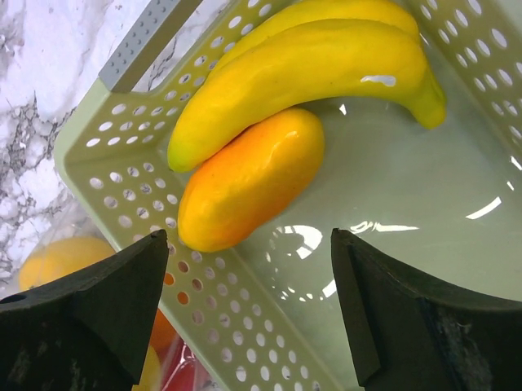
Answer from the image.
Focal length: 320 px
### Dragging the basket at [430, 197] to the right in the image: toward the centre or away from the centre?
Away from the centre

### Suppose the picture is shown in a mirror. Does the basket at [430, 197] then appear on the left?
Yes

